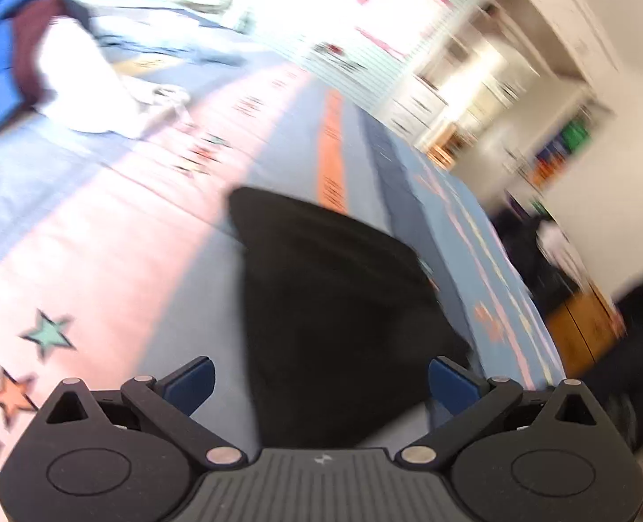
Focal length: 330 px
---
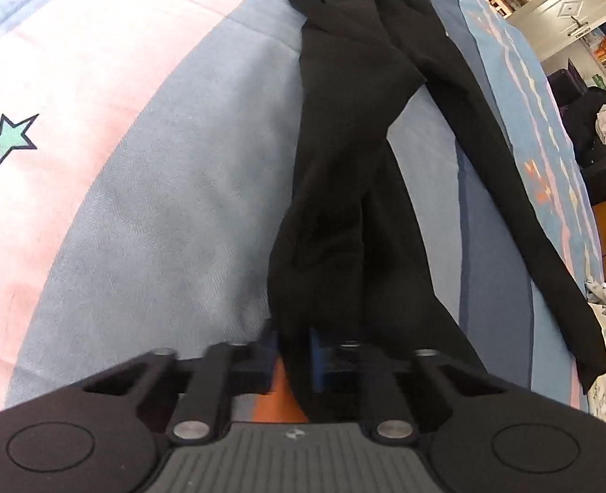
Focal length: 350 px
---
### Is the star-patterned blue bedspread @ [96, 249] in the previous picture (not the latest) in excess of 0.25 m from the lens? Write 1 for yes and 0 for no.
0

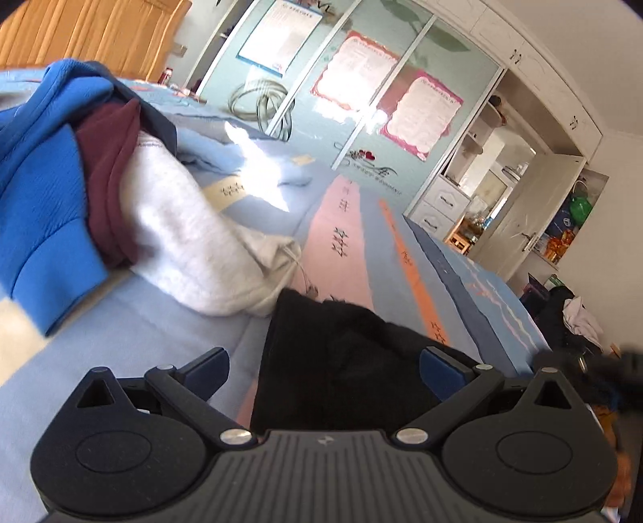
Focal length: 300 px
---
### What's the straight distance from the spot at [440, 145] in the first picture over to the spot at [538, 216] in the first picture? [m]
3.36 m

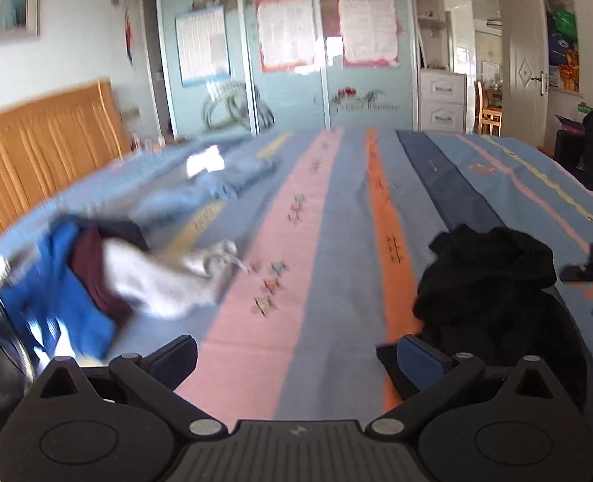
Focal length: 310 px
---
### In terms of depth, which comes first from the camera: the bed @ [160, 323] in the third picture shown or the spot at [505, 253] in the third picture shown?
the bed @ [160, 323] in the third picture shown

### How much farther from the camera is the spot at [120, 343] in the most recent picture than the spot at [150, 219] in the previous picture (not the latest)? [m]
0.19 m

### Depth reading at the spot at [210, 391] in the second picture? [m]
0.07 m

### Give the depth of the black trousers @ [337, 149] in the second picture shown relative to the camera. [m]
0.18 m

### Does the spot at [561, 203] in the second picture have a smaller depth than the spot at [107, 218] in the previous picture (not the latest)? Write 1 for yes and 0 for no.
0

